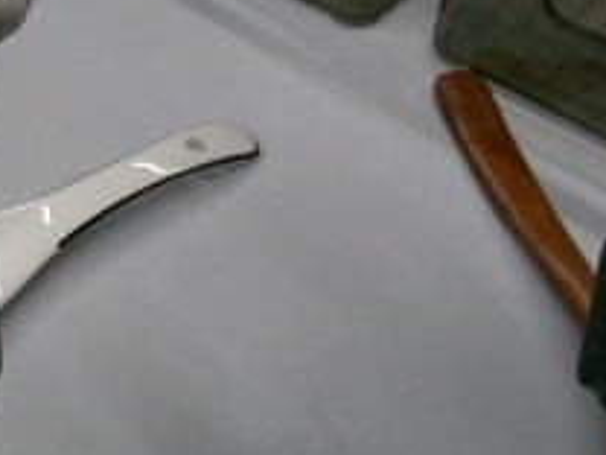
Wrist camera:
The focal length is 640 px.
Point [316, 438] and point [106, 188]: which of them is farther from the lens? Probably point [106, 188].
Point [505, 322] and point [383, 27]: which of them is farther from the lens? Probably point [383, 27].
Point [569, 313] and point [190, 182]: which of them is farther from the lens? Probably point [190, 182].
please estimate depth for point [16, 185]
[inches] 7.5in from the camera.
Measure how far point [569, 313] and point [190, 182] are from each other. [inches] Around 4.3in.
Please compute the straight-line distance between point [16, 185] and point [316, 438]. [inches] Approximately 4.7in.
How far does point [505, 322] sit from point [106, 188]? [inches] That's roughly 4.3in.
